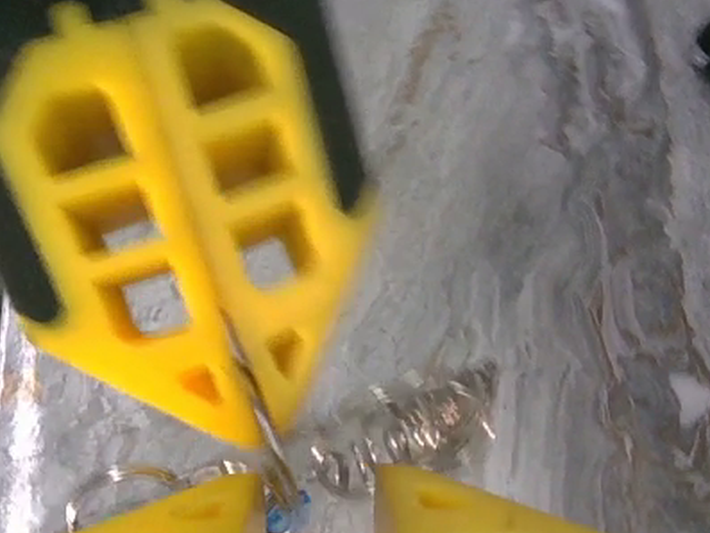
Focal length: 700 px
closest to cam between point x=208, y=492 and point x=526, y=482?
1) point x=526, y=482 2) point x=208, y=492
2

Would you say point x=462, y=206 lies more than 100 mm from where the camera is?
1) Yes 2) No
1

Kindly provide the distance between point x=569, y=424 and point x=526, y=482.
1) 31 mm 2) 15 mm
1

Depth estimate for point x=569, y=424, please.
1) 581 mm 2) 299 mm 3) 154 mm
2

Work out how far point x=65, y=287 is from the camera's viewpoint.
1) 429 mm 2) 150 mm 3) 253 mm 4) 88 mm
4

